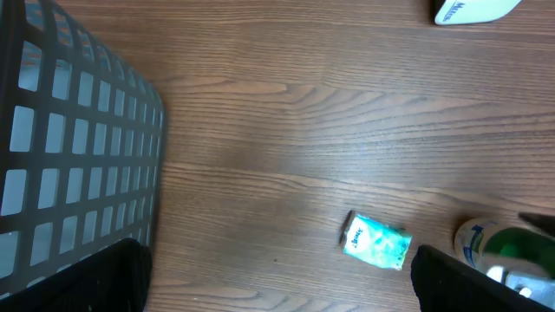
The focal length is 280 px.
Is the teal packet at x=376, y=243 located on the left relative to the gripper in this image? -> No.
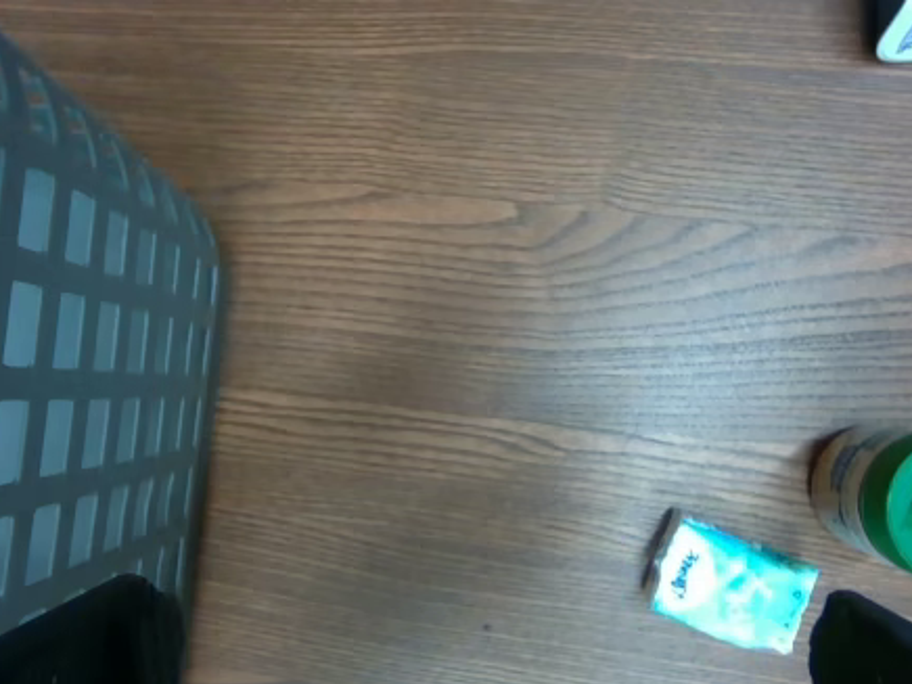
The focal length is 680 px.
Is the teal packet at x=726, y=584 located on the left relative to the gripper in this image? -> No.
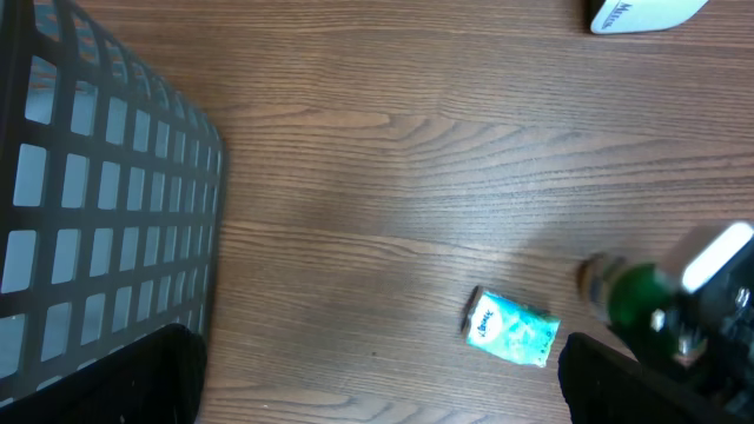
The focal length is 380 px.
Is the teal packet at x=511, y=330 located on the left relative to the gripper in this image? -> No.
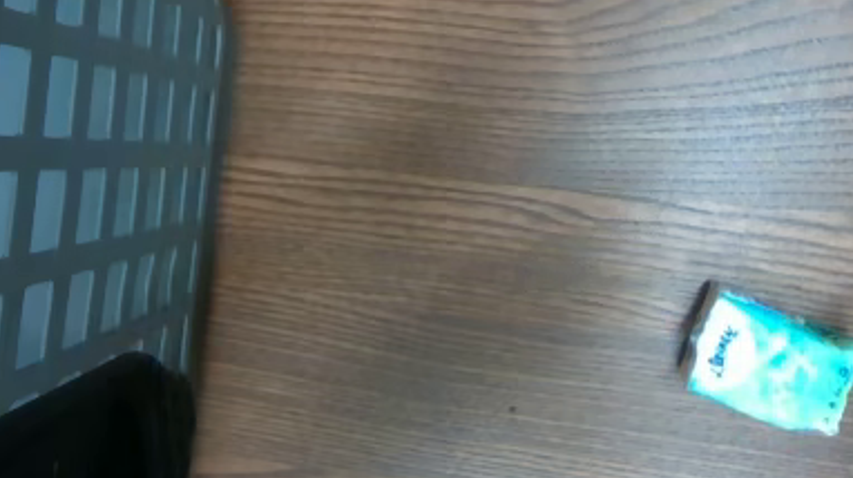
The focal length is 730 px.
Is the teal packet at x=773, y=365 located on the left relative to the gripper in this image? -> No.
